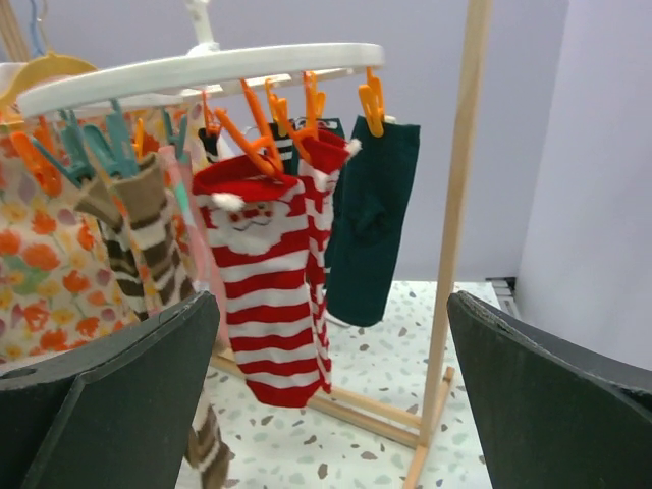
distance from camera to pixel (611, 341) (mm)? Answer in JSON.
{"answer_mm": 495}
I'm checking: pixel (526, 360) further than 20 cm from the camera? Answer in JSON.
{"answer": false}
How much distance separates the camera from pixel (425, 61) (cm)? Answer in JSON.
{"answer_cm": 68.3}
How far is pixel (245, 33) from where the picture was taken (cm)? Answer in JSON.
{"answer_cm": 69.8}
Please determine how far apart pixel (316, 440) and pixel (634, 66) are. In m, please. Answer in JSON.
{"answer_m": 0.607}
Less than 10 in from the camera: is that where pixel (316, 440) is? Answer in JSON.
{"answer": false}
